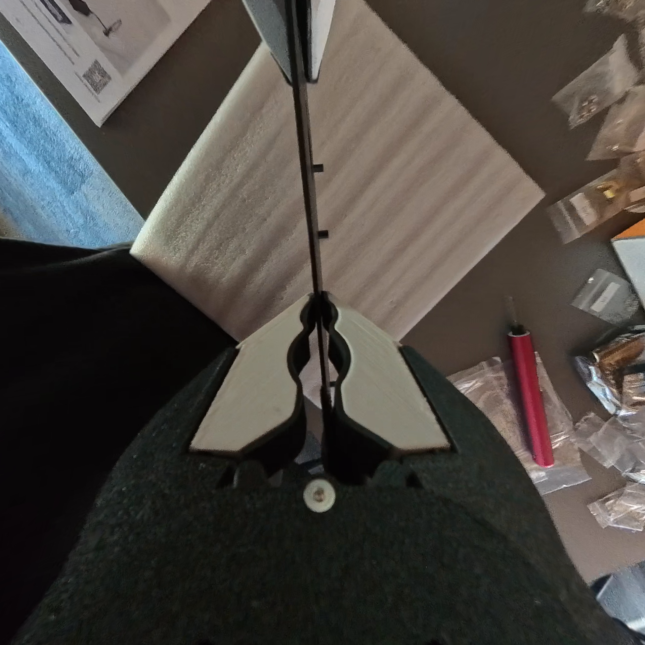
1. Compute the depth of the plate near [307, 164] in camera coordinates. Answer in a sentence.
Relative to the camera, the plate near [307, 164] sits at a depth of 10.0 cm.
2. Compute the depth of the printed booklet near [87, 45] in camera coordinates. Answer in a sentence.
Relative to the camera, the printed booklet near [87, 45] sits at a depth of 24.8 cm.
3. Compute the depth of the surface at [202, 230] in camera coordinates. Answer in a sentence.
Relative to the camera, the surface at [202, 230] sits at a depth of 27.8 cm.
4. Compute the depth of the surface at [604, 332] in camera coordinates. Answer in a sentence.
Relative to the camera, the surface at [604, 332] sits at a depth of 28.2 cm.
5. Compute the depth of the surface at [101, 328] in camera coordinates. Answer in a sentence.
Relative to the camera, the surface at [101, 328] sits at a depth of 21.1 cm.
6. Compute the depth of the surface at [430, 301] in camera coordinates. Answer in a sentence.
Relative to the camera, the surface at [430, 301] sits at a depth of 28.3 cm.
